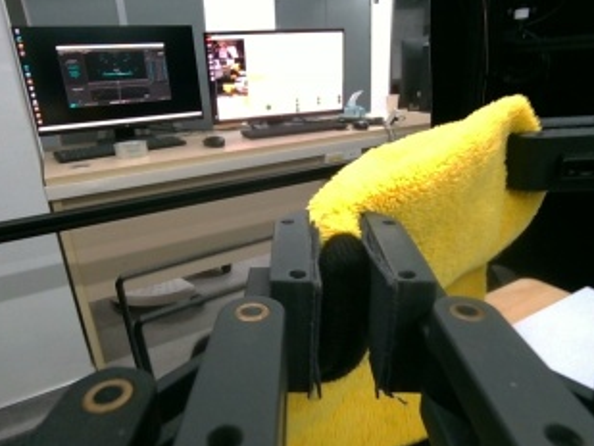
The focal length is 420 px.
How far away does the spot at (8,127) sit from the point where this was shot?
Roughly 106.6 centimetres.
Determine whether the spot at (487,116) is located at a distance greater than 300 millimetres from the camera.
No.
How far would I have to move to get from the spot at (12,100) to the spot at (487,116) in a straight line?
Roughly 122.9 centimetres.
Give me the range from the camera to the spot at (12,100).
Roughly 105.5 centimetres.
